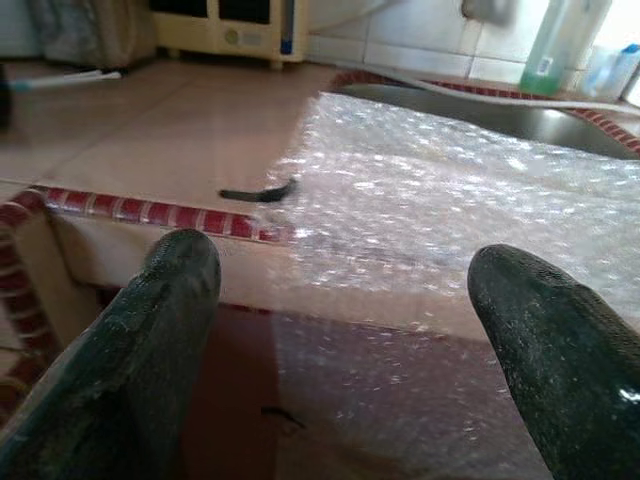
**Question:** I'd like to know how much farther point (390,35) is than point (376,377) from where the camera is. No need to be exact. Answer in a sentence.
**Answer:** Relative to the camera, point (390,35) is deeper than point (376,377) by 345 millimetres.

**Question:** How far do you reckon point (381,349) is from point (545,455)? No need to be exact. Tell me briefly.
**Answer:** Straight-line distance, point (381,349) to point (545,455): 257 millimetres.

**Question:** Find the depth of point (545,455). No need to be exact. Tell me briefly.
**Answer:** Measured from the camera, point (545,455) is 71 millimetres away.

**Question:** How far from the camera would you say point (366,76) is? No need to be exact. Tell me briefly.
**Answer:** Point (366,76) sits 675 millimetres from the camera.

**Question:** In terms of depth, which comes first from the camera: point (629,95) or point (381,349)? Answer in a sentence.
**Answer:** Of point (629,95) and point (381,349), the shallower in depth is point (381,349).

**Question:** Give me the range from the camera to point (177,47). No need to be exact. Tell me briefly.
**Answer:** The scene depth at point (177,47) is 580 millimetres.

